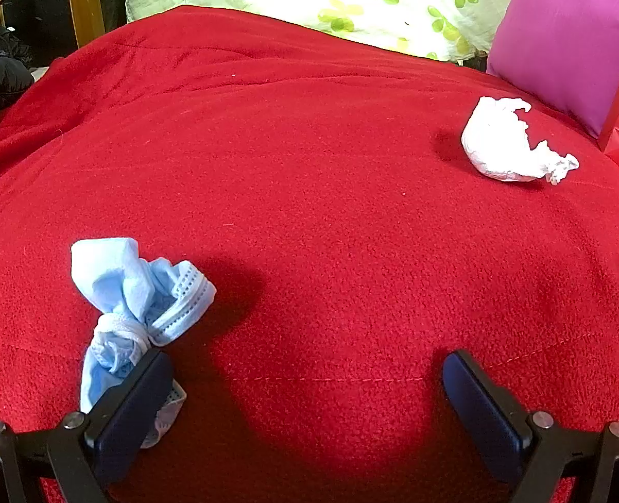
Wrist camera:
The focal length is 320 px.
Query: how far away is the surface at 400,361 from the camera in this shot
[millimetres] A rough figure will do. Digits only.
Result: 102
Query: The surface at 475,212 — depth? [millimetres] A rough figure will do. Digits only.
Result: 153
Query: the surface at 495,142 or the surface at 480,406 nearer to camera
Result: surface at 480,406
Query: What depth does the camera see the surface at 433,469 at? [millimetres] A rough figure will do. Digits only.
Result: 77
